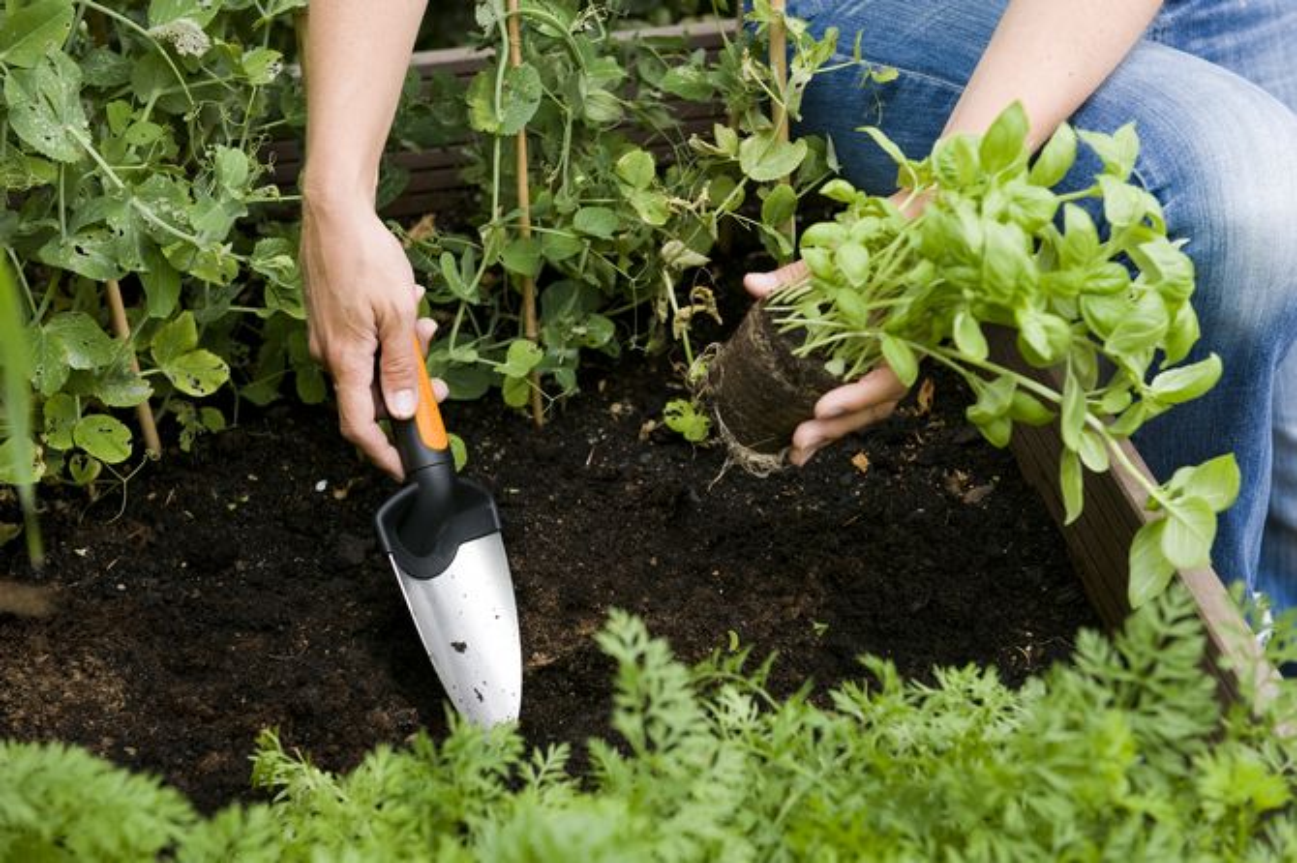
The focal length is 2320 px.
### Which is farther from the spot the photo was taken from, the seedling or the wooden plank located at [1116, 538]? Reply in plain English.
The wooden plank is further.

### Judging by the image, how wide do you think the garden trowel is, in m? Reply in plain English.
Best guess: 0.07 meters.

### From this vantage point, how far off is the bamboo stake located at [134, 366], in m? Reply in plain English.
The bamboo stake located at [134, 366] sits about 1.66 meters away.

